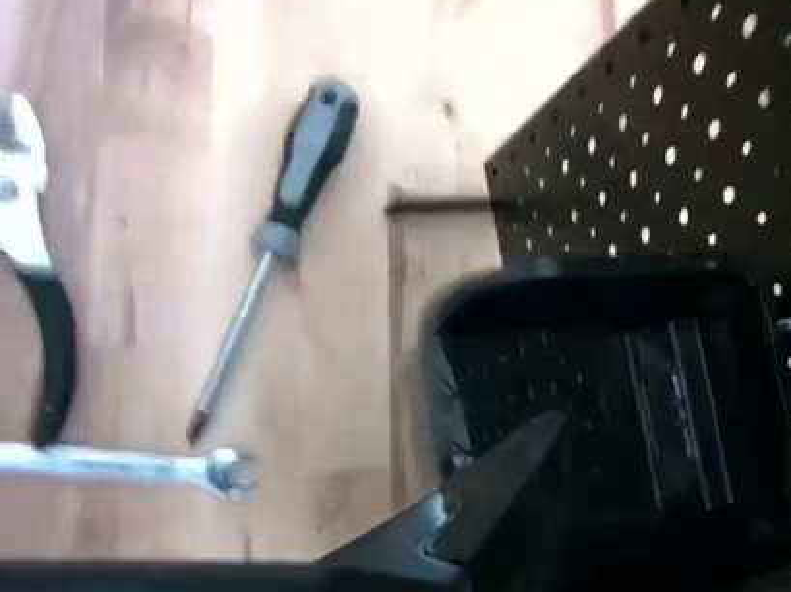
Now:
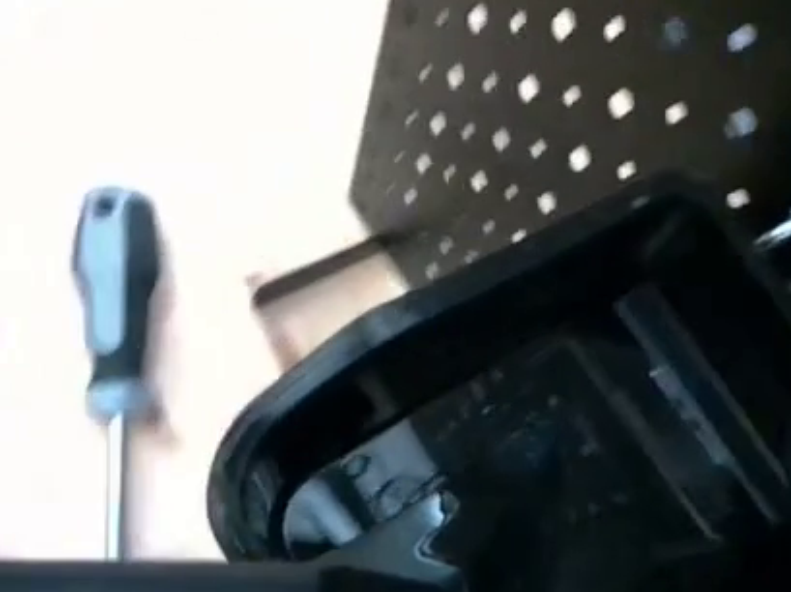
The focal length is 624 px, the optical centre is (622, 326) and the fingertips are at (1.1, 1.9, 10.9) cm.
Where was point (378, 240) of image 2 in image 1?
[493, 202]
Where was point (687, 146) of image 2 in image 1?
[756, 240]
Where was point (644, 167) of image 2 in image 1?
[723, 242]
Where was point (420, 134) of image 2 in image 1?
[576, 145]
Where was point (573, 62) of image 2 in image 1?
[706, 154]
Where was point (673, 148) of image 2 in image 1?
[749, 238]
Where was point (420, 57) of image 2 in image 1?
[602, 96]
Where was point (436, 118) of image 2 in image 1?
[590, 141]
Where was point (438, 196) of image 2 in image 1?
[564, 193]
